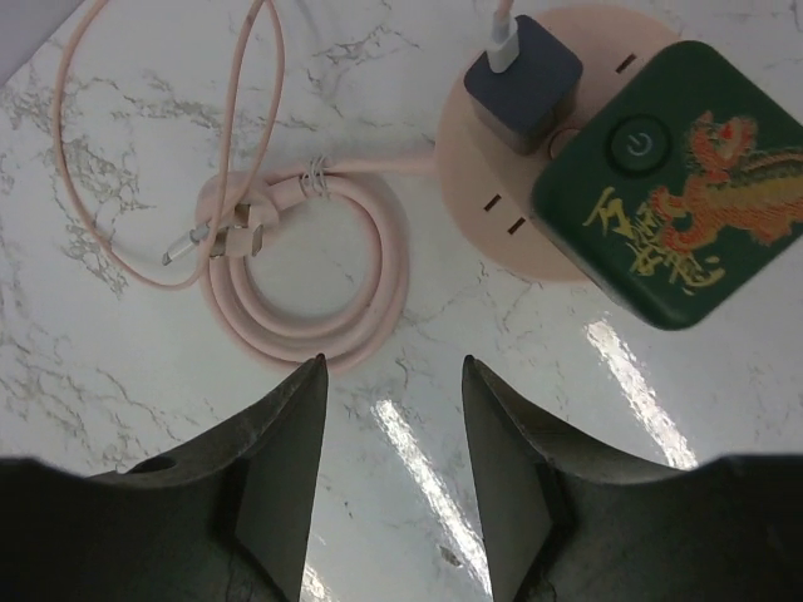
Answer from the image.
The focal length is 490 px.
Along the gripper's pointing direction, the round pink socket near (502, 201) lies ahead of the fingertips by seven centimetres.
The straight-line distance between the gripper tips and the green charger near (678, 188) is nine centimetres.
To be in line with the round pink socket near (502, 201), the fingertips should slide four centimetres to the right.
The dark blue plug near (521, 82) lies to the gripper's right.
